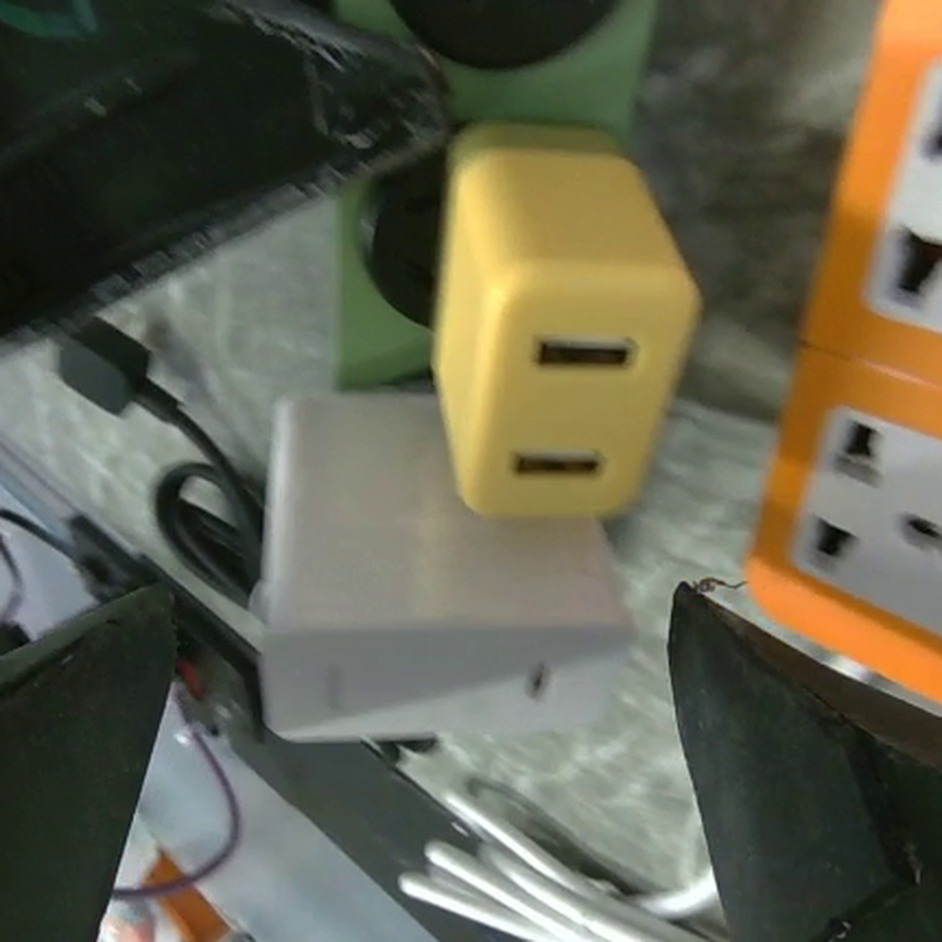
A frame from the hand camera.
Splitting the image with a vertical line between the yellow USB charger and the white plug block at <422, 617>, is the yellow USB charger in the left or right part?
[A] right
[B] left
A
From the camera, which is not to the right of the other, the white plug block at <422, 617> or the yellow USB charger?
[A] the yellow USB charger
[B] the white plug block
B
